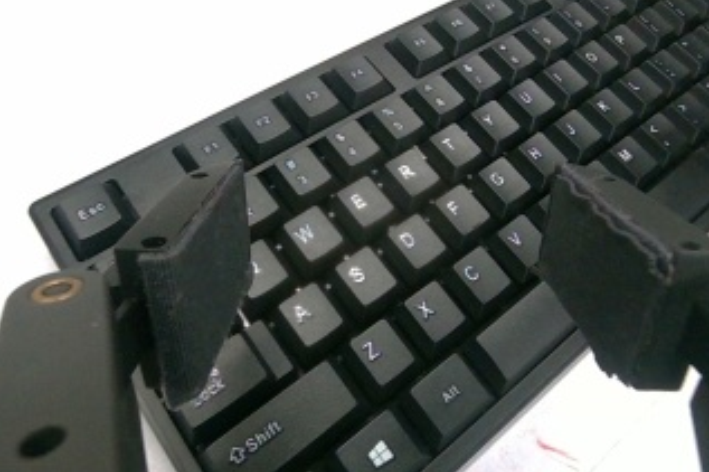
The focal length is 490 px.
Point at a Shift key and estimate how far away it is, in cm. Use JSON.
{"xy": [267, 448], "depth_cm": 11.5}
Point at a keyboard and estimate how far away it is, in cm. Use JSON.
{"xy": [651, 77], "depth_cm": 18.7}
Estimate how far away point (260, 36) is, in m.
0.197
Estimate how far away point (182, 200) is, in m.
0.088
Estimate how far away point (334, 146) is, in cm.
15.3
